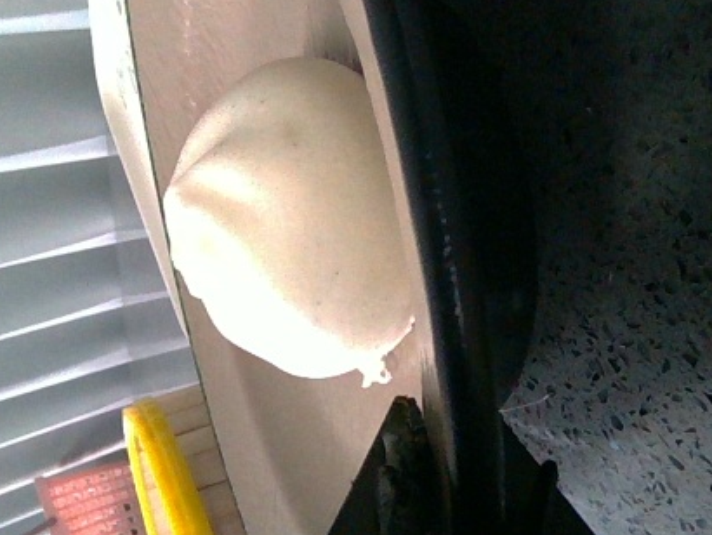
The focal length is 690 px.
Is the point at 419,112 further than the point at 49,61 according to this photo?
No

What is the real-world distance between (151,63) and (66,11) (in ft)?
1.37

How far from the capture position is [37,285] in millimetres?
852

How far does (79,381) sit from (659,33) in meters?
1.07

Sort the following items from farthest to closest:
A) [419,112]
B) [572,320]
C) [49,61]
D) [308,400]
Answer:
[49,61] → [308,400] → [572,320] → [419,112]

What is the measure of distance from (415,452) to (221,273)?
5.5 centimetres

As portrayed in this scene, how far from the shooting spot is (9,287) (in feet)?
2.74

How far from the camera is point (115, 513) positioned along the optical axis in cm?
109.7

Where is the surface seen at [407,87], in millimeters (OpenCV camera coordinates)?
(5, -16, 61)

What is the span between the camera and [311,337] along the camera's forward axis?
122 millimetres

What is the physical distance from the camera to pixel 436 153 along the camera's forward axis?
6.2 centimetres

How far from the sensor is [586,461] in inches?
5.54

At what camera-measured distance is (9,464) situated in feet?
3.71

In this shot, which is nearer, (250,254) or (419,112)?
(419,112)

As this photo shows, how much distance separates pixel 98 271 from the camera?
884 millimetres

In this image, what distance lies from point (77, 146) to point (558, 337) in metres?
0.66

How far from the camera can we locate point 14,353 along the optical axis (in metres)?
0.92

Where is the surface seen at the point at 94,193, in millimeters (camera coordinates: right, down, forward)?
(-296, -84, 785)

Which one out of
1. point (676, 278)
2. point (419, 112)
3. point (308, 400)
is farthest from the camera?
point (308, 400)

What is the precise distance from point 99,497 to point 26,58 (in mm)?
731

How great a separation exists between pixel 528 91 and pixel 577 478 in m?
0.08

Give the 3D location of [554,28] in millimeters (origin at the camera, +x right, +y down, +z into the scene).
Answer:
(35, -42, 121)

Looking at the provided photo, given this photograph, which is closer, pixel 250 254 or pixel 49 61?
pixel 250 254
